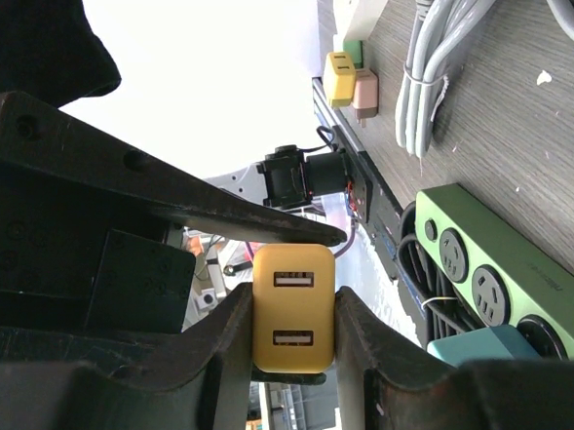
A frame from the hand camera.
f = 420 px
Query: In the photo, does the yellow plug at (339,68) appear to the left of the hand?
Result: Nope.
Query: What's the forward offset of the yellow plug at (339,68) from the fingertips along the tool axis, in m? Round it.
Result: 0.35 m along the approach axis.
